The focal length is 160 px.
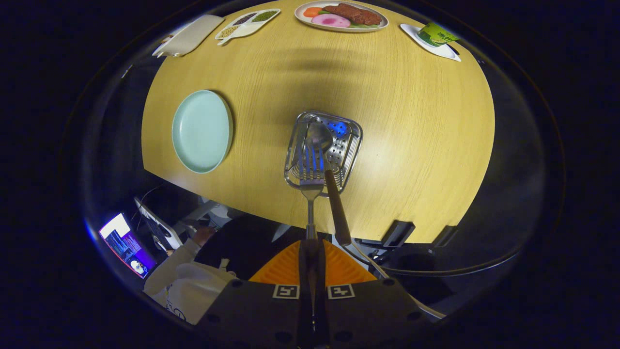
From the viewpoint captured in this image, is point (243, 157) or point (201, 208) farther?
point (201, 208)

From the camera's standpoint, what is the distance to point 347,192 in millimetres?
291

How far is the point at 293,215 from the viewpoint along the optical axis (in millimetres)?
335

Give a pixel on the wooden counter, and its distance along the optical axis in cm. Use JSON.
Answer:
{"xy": [411, 135], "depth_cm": 23.1}

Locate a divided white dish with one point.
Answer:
(247, 22)

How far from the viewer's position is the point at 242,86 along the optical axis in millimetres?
235

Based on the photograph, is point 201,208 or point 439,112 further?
point 201,208

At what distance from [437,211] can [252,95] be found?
482 mm

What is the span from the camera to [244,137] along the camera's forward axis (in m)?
0.278

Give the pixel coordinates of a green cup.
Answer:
(438, 33)

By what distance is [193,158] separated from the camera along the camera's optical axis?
0.304 m

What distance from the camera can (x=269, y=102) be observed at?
24.5cm

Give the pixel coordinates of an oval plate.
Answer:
[340,15]

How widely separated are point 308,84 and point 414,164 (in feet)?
0.816

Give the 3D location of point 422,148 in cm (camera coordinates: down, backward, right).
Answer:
(-6.9, -23.6, 19.8)

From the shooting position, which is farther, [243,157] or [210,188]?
[210,188]

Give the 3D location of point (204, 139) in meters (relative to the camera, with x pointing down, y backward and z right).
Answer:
(-0.107, -0.285, -0.246)

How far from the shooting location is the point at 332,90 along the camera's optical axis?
0.222m

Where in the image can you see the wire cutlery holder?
(337, 150)

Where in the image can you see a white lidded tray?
(187, 35)

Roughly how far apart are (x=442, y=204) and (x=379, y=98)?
29.2 cm

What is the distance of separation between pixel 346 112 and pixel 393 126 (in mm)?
85

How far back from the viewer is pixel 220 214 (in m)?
1.439
